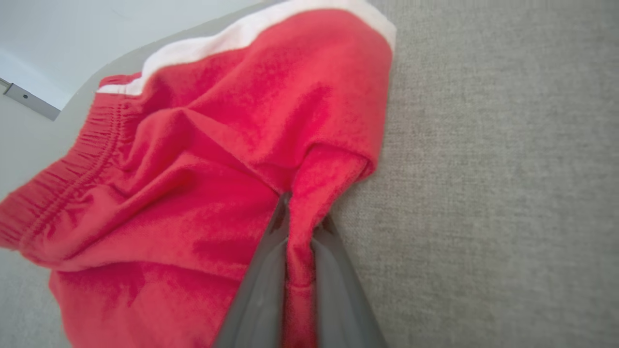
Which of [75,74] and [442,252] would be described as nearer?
[442,252]

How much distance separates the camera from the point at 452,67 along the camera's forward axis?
3.97 inches

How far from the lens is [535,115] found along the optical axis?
0.079m

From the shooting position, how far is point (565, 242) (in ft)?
0.208

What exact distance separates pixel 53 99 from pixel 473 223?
1.257 meters

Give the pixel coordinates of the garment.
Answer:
(203,159)

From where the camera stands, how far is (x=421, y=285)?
75 mm

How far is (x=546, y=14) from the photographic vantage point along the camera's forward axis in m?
0.092

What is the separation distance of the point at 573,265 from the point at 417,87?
0.084 meters

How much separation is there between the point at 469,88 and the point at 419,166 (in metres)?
0.040

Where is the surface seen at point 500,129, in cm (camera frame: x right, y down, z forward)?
(6.8, -2.2, 8.2)

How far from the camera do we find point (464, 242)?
0.074 m

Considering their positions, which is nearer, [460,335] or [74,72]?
[460,335]

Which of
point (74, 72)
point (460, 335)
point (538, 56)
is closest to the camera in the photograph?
point (460, 335)

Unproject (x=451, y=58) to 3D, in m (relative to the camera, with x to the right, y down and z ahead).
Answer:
(0.063, -0.059, 0.103)

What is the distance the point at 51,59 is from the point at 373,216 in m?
1.001

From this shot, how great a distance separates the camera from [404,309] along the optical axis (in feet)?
0.244

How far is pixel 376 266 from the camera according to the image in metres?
0.083
